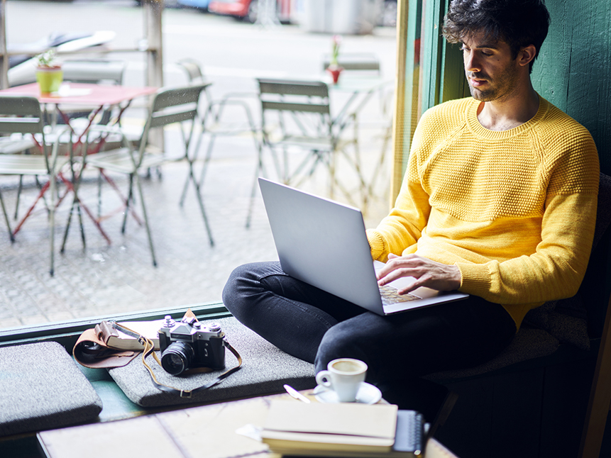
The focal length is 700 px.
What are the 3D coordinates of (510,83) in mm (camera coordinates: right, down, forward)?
(532, -378, 1803)

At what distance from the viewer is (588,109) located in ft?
6.45

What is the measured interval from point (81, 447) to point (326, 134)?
401cm

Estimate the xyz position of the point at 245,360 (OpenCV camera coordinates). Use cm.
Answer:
(-16, 34, 181)

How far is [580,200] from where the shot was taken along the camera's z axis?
1.69 meters

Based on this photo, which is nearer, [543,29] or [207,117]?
[543,29]

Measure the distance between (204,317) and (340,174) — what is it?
10.4ft

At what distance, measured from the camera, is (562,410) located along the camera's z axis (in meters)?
2.06

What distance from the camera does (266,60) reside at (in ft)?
24.2

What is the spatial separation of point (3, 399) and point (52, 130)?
1611 mm

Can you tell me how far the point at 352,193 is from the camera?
15.8ft

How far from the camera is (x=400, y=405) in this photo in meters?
1.60

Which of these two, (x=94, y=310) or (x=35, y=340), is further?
(x=94, y=310)

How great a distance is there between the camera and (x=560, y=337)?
189 centimetres

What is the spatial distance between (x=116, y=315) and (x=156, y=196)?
2.39 m

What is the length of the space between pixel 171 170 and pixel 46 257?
1.88 metres

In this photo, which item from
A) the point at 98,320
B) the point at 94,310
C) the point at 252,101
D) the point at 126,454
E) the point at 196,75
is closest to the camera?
the point at 126,454

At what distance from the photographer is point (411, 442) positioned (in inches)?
43.3

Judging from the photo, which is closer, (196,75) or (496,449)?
(496,449)

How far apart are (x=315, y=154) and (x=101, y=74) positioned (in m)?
1.94

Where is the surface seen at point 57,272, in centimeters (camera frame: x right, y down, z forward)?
(-115, 20, 323)

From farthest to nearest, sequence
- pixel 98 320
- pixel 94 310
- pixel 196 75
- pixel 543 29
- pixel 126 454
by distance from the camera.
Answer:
pixel 196 75 > pixel 94 310 > pixel 98 320 > pixel 543 29 > pixel 126 454

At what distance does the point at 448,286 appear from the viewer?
166 centimetres
